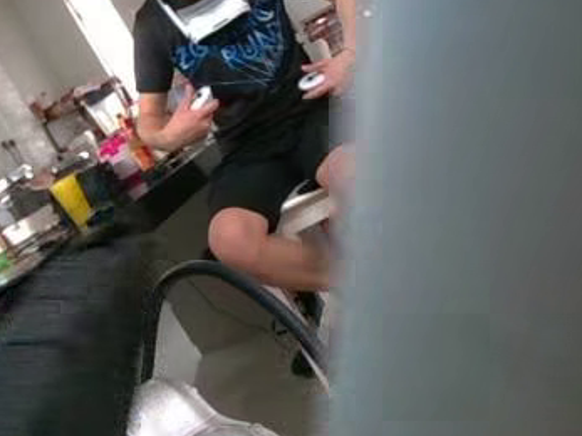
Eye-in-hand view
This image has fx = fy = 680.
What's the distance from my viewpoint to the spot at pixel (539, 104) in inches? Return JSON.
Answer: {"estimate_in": 2.0}
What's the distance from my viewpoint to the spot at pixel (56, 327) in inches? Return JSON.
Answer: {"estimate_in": 2.9}
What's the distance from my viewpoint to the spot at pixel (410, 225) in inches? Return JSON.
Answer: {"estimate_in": 2.5}
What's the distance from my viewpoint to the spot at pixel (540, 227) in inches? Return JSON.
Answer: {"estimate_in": 2.4}
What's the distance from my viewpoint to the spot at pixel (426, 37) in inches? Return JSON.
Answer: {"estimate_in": 2.0}
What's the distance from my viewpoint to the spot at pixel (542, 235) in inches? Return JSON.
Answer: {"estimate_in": 2.4}
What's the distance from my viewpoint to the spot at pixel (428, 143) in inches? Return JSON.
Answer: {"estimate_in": 2.3}
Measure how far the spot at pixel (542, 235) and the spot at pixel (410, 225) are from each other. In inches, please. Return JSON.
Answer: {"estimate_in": 0.5}
